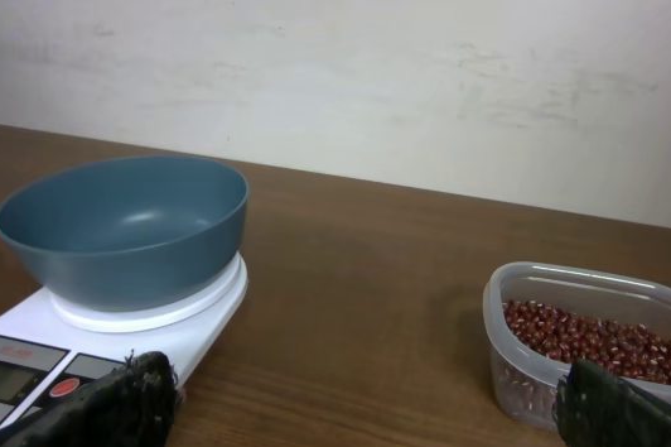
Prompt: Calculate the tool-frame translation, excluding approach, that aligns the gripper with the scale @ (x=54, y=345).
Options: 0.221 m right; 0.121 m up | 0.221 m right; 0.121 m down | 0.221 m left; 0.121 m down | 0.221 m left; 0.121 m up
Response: 0.221 m left; 0.121 m down

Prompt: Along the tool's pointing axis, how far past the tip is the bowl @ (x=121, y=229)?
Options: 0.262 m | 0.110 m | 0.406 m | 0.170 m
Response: 0.262 m

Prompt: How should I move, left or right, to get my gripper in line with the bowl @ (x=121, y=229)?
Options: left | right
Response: left

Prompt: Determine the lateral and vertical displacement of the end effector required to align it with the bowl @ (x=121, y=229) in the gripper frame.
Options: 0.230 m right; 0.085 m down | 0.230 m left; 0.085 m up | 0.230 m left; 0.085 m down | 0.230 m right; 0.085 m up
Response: 0.230 m left; 0.085 m down

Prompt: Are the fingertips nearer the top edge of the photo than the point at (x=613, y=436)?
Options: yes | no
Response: yes

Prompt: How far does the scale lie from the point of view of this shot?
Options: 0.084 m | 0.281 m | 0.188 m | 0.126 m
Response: 0.281 m

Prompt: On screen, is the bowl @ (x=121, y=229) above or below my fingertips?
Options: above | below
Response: above

